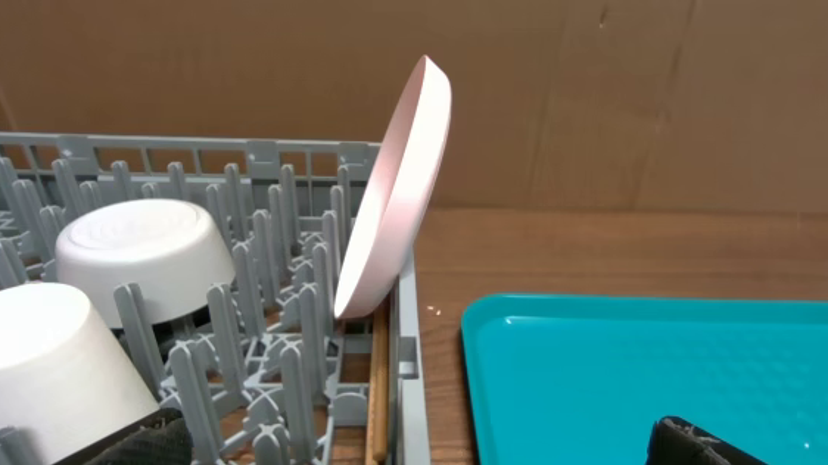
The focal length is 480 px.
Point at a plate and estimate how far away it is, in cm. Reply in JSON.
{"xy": [397, 186], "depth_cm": 24.8}
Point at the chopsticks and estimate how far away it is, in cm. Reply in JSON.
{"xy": [376, 398], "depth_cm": 27.2}
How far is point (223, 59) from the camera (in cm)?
51.6
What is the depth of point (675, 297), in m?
0.456
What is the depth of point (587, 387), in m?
0.345
